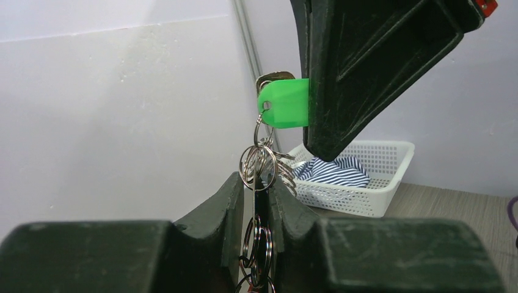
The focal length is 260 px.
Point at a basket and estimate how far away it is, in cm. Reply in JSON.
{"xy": [383, 157], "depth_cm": 75.4}
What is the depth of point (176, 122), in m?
0.783
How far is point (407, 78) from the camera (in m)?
0.118
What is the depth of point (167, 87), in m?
0.757
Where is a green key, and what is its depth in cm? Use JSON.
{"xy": [283, 94], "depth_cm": 11.7}
